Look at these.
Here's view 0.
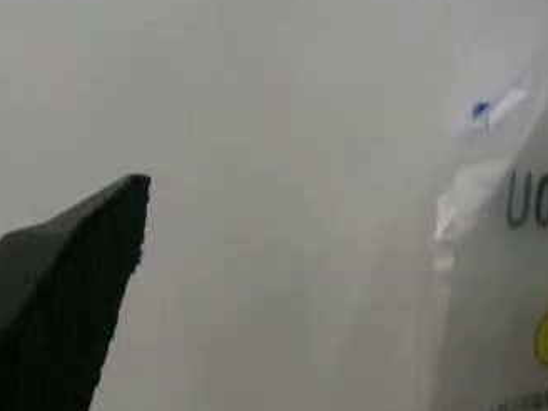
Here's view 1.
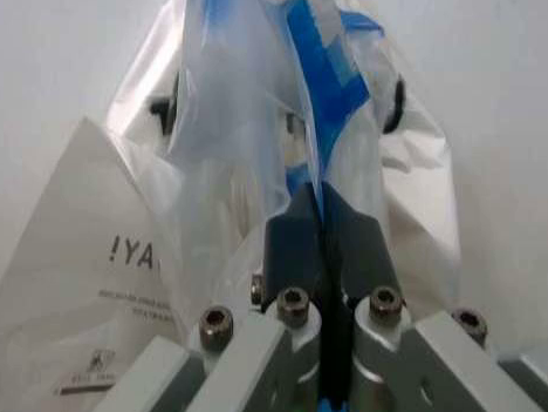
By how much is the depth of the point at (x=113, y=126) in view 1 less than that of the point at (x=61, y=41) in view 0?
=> 5.1 inches.
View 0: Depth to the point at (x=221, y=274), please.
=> 17.2 inches.
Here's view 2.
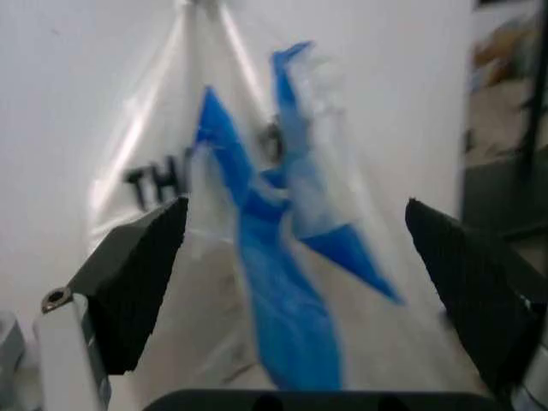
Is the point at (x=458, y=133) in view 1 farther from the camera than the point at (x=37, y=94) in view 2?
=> Yes.
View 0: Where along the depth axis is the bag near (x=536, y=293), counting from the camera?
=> 16.4 inches.
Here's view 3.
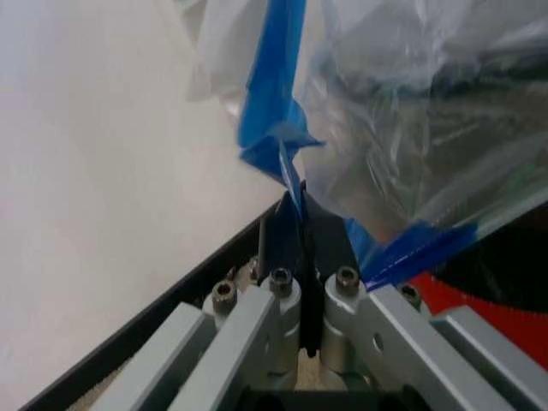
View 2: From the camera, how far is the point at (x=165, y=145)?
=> 10.4 inches.
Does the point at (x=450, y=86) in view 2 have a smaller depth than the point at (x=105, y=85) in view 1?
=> No.
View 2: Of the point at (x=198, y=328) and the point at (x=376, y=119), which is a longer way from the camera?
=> The point at (x=376, y=119).
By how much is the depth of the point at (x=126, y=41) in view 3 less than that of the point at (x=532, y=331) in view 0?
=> 2.9 inches.
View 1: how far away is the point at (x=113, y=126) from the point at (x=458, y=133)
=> 12.5 inches.
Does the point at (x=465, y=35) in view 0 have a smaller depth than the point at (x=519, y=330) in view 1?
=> Yes.
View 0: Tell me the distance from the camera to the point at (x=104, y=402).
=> 17.7 inches.
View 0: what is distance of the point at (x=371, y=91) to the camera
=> 16.4 inches.
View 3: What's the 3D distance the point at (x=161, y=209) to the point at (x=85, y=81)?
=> 6.3 inches.
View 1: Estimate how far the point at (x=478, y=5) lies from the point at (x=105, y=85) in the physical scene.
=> 12.9 inches.
